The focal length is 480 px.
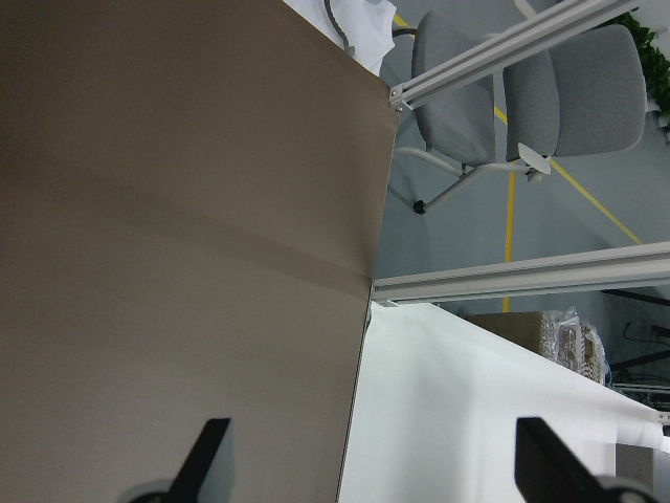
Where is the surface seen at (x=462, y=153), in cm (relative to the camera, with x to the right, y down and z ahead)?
(40.6, -31.0, 156.3)

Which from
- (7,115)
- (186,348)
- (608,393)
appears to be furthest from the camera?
(608,393)

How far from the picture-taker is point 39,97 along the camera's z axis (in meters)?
0.40

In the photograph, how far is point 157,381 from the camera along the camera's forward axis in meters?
0.44

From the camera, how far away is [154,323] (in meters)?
0.45

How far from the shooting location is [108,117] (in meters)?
0.44

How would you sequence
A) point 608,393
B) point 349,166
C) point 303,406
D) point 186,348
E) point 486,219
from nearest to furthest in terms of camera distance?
1. point 186,348
2. point 303,406
3. point 349,166
4. point 608,393
5. point 486,219

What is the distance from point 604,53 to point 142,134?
5.416 ft

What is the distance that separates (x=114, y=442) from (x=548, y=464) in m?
0.40

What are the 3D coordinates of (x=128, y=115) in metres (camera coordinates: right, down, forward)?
(-0.194, -0.125, 0.451)

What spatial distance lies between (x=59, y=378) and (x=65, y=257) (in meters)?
0.10

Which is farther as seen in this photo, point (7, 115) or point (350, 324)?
point (350, 324)

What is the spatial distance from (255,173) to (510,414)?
2.069 feet

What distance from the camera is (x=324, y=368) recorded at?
57.5 cm

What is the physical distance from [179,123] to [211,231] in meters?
0.11

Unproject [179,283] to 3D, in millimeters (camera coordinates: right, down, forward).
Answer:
(-151, 32, 466)

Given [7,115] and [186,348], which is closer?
[7,115]

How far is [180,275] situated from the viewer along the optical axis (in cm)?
46.7

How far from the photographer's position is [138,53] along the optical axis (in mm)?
466

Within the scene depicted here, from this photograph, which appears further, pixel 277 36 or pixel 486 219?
pixel 486 219

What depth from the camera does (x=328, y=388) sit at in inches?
22.73

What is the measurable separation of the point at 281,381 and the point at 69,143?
31.4 centimetres

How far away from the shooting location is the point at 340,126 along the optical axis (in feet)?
2.09
